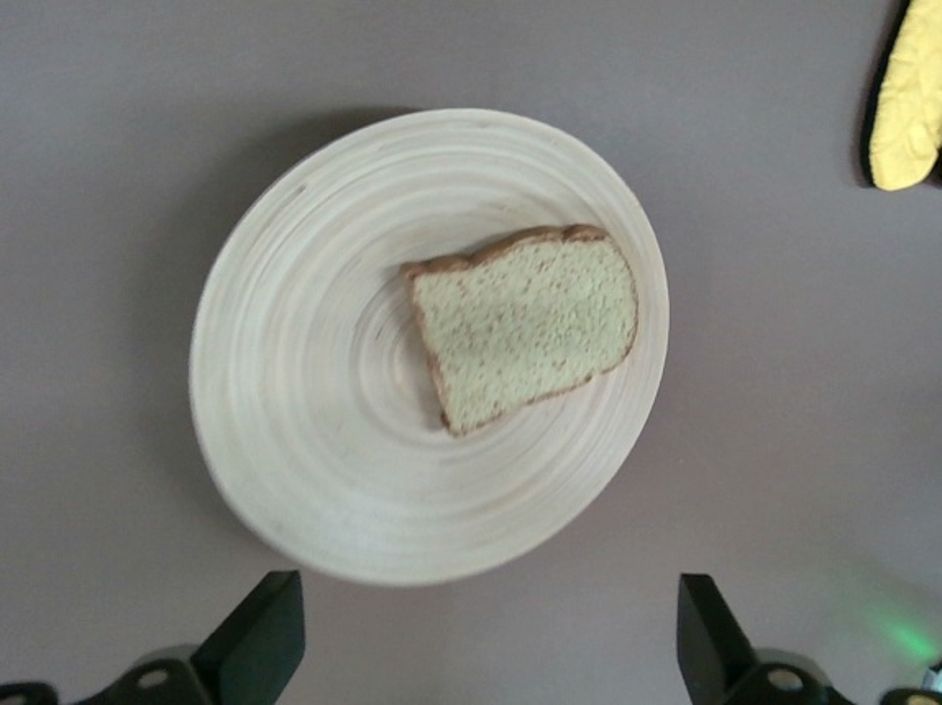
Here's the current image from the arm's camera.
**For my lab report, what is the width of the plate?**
0.299 meters

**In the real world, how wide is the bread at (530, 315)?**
0.140 meters

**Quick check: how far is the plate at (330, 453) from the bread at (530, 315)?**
0.151 meters

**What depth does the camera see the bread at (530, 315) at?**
0.403 meters

